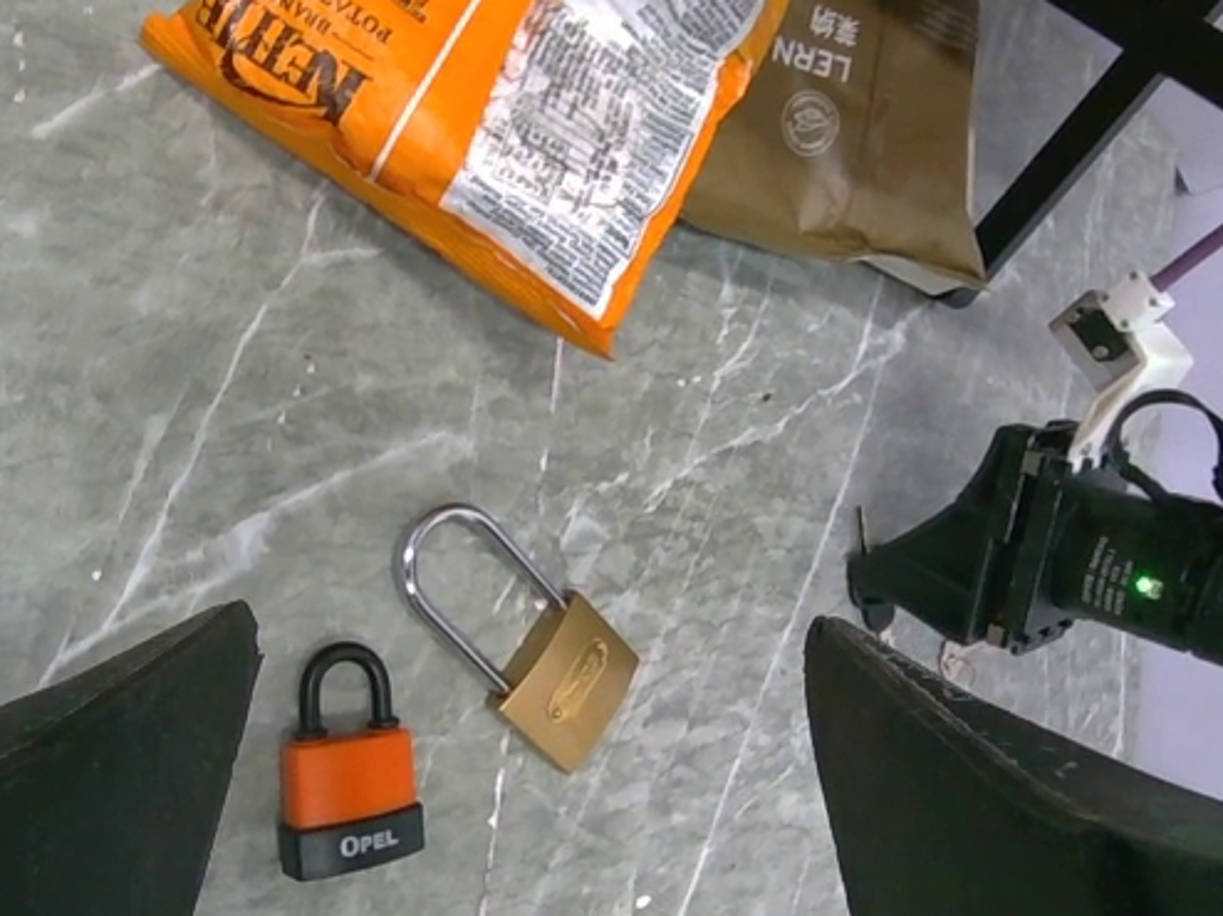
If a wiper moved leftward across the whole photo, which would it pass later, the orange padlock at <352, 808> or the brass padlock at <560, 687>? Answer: The orange padlock
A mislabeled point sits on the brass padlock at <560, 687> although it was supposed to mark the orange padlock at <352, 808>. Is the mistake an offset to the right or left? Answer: Right
